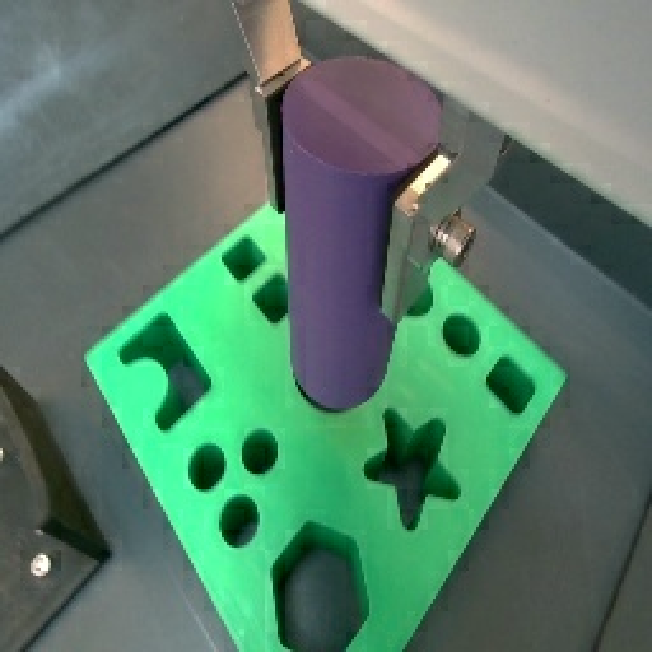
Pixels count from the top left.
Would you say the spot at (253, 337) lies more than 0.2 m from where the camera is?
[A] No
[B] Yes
B
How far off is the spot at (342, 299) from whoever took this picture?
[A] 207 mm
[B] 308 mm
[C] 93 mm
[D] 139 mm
D
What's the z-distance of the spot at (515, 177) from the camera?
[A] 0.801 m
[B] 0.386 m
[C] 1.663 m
B
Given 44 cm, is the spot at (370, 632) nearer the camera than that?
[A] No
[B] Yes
B
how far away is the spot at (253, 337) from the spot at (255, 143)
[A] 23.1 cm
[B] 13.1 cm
A
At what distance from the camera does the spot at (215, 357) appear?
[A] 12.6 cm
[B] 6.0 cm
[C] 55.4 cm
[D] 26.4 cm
D
